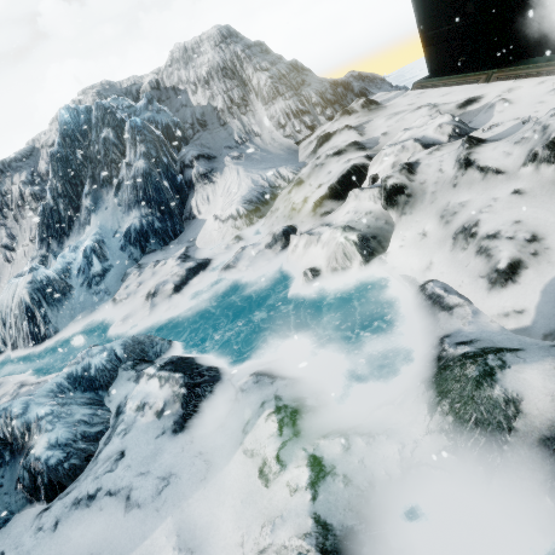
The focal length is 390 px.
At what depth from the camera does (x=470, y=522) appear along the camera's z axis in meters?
3.15

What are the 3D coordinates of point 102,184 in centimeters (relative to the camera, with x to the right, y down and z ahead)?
(-630, -341, 1425)

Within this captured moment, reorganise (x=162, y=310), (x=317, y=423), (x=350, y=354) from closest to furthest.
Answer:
1. (x=317, y=423)
2. (x=350, y=354)
3. (x=162, y=310)

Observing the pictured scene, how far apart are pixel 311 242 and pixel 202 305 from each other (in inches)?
107

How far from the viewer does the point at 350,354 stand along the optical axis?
530cm

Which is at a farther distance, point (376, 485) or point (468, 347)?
point (468, 347)

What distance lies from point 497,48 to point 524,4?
4.25 ft

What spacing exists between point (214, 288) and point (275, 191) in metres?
4.04

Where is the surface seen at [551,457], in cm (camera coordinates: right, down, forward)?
(217, 141, 299)

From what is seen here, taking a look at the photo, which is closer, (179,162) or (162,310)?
(162,310)

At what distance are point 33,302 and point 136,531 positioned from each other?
790 centimetres

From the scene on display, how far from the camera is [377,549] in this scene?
3171 mm

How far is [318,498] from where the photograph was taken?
353 centimetres

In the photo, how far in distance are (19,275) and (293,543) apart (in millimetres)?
13914

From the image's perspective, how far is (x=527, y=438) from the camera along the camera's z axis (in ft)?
10.4

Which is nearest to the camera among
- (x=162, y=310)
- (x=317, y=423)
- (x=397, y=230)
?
(x=317, y=423)

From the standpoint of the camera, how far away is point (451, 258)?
5.32 m

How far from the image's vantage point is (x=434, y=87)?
11.4 meters

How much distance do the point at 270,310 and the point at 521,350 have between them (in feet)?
14.2

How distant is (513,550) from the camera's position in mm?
2898

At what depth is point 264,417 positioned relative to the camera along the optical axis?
4.61 meters

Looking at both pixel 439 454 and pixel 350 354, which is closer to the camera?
pixel 439 454

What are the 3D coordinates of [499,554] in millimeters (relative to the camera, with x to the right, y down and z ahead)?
(1683, 2077, 2922)
